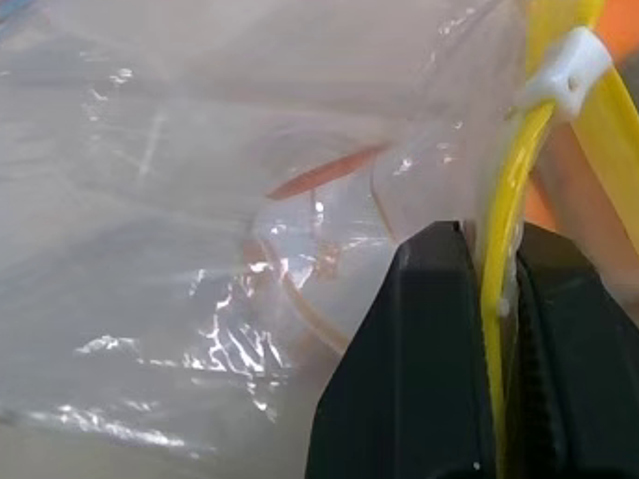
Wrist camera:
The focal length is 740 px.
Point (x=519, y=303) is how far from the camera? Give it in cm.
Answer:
7.4
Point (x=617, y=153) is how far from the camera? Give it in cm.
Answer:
12.6
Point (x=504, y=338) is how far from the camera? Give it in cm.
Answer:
7.4
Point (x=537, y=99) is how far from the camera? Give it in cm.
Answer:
8.2
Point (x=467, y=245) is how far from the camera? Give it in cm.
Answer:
7.9
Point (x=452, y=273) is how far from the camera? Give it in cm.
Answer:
7.4
